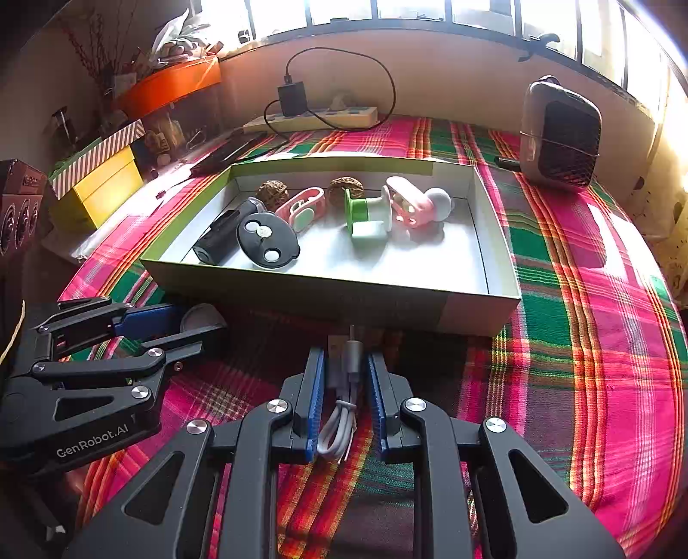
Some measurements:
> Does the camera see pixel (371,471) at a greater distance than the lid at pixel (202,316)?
No.
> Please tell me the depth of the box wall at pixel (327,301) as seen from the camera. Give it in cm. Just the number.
13.5
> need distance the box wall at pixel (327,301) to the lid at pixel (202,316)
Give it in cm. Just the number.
7.5
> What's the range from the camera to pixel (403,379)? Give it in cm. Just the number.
9.5
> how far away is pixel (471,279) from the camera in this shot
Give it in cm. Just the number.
15.7
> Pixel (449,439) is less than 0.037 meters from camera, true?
No.
